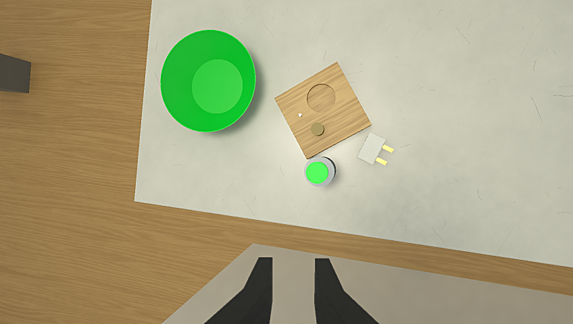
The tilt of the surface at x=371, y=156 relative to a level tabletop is 0 deg.
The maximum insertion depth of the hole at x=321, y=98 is 0.7 centimetres.
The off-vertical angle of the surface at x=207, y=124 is 39 deg.
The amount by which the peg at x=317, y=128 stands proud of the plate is 1.6 centimetres.
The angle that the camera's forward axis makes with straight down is 11 deg.
